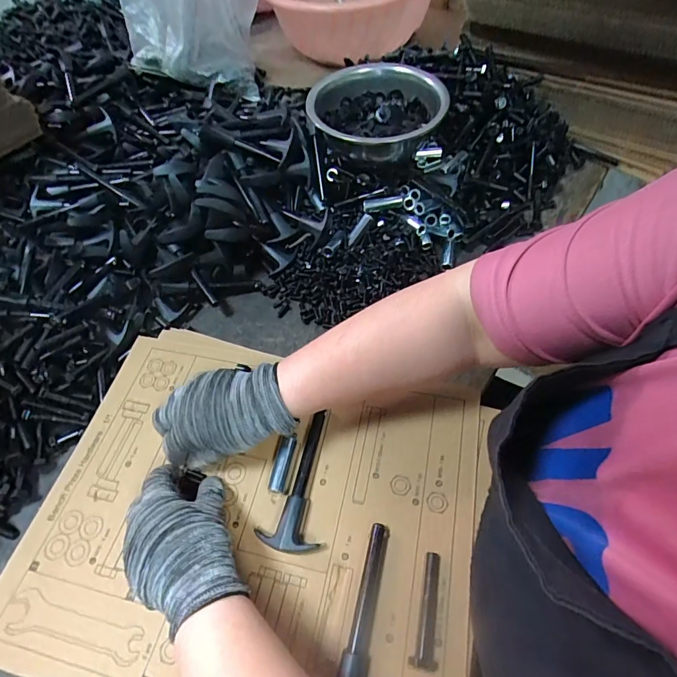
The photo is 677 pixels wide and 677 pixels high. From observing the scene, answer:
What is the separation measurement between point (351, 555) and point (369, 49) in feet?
3.298

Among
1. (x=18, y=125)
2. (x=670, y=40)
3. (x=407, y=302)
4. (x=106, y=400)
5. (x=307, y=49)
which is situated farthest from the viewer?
(x=307, y=49)

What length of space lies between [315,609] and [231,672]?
99 millimetres

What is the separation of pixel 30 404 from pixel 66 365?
2.01 inches

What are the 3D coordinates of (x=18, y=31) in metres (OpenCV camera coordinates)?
(-0.742, -0.712, 0.952)

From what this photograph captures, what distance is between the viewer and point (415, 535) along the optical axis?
13.47 inches

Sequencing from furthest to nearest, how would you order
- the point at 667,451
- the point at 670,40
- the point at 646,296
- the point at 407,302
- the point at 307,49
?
the point at 307,49 > the point at 670,40 > the point at 407,302 > the point at 646,296 > the point at 667,451

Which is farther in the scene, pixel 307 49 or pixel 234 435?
pixel 307 49

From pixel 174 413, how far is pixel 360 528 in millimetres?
185

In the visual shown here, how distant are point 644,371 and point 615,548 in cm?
8.2

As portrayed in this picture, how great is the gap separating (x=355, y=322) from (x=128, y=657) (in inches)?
12.11

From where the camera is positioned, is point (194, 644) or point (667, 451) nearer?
point (667, 451)

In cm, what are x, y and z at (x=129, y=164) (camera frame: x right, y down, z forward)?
(-33.7, -28.2, 66.4)

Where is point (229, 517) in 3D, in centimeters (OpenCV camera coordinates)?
(-9.6, 15.8, 36.2)

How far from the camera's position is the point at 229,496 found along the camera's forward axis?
0.372 meters

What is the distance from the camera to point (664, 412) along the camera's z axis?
0.184 metres

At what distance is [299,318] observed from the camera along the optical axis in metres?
0.505

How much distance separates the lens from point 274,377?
13.59 inches

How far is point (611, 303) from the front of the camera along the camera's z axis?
231mm

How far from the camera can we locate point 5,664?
31.2cm

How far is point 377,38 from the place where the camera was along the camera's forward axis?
86.2cm

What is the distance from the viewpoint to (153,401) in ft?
1.429

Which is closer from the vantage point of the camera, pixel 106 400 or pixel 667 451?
pixel 667 451
